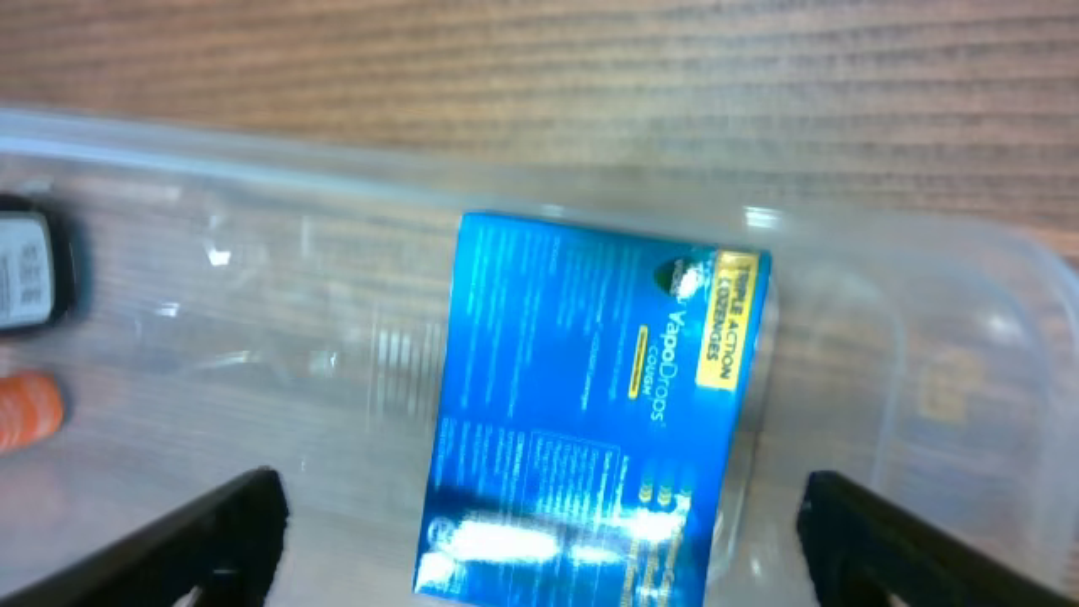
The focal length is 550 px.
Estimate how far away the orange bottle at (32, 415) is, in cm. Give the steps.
Physical size ~ 2.6 cm
Opposite edges: (32, 373), (32, 442)
Size in pixels = 442 - 373 = 69 px
Depth = focal length * physical size / size in pixels = 550 * 2.6 / 69 = 20.7 cm
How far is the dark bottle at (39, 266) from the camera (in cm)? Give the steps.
Physical size ~ 4.6 cm
Opposite edges: (39, 203), (39, 327)
Size in pixels = 327 - 203 = 124 px
Depth = focal length * physical size / size in pixels = 550 * 4.6 / 124 = 20.4 cm
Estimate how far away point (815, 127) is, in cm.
15.9
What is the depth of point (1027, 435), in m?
0.161
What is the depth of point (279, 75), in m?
0.183
